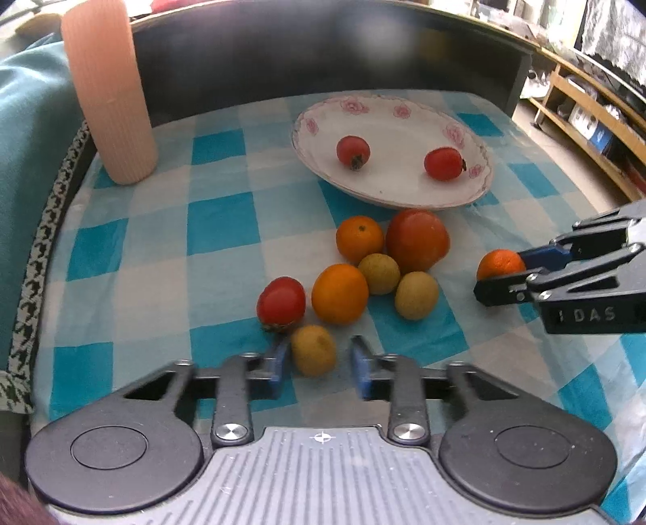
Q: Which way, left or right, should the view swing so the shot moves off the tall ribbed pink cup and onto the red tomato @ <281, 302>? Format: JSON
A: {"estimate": "right"}
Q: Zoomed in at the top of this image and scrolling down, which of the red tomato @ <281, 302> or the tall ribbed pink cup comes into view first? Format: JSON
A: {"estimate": "the tall ribbed pink cup"}
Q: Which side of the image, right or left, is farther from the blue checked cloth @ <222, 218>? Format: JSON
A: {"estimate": "right"}
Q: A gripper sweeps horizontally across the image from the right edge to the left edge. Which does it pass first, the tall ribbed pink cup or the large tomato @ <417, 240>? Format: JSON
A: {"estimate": "the large tomato"}
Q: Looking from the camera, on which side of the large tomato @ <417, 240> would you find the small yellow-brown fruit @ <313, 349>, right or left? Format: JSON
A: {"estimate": "left"}
